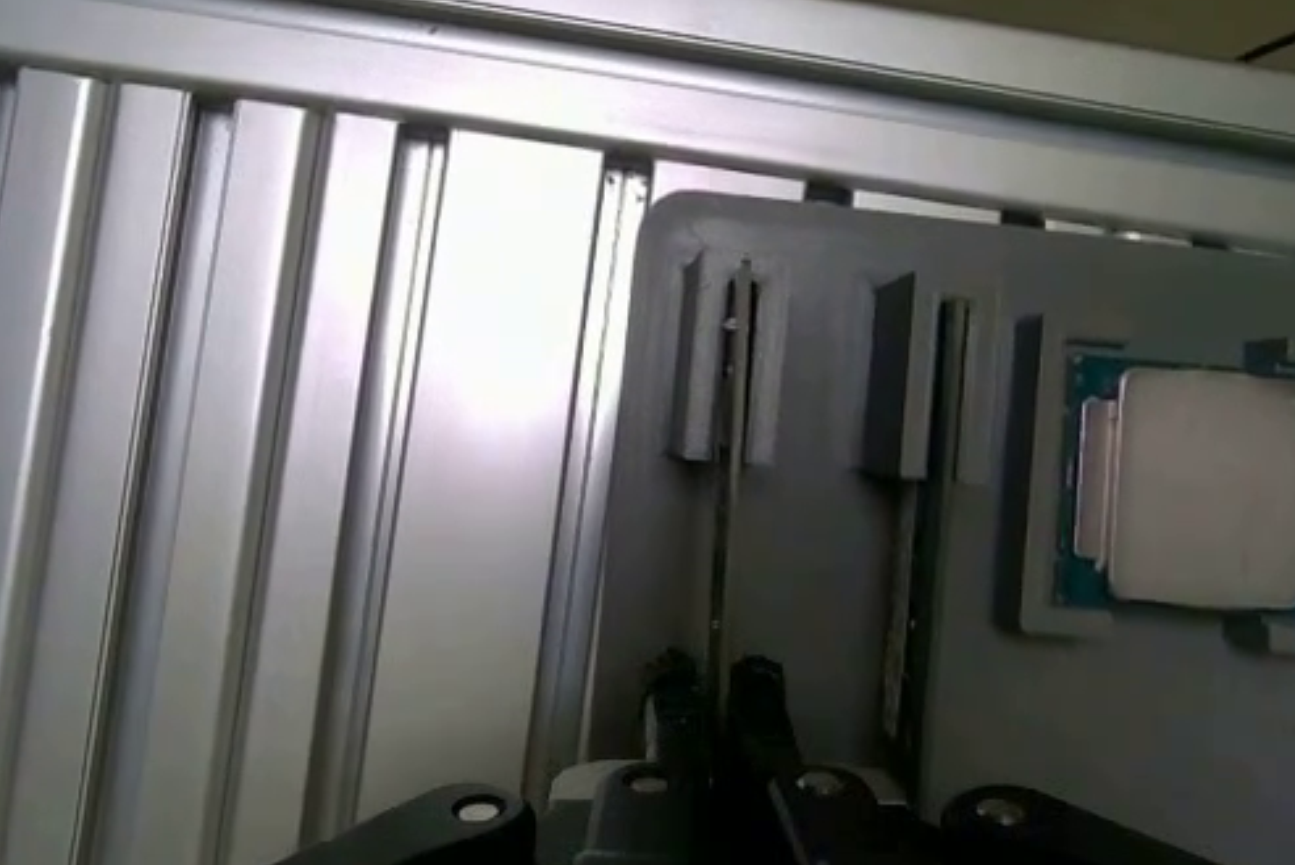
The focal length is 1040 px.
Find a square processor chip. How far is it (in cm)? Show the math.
Pixel: (1199, 482)
Opposite edges: (1193, 609), (1207, 370)
Span in pixels = √((1207 − 1193)² + (609 − 370)²) = 239 px
Physical span ≈ 4.3 cm
Distance = focal length × physical span / span in pixels = 1040 × 4.3 / 239 = 18.7 cm
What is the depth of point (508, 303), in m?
0.196
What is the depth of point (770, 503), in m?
0.191
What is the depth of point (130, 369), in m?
0.190
